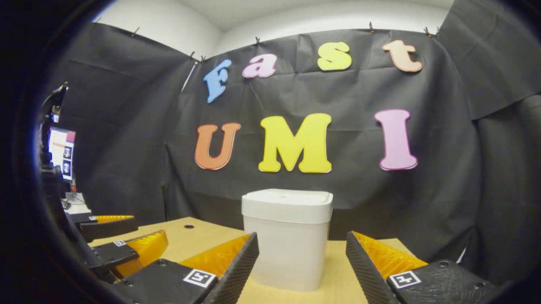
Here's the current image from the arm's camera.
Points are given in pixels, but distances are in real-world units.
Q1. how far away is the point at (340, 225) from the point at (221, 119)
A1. About 91.2 cm.

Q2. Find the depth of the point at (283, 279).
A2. About 33.8 cm.

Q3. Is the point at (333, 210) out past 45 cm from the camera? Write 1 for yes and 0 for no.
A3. 1

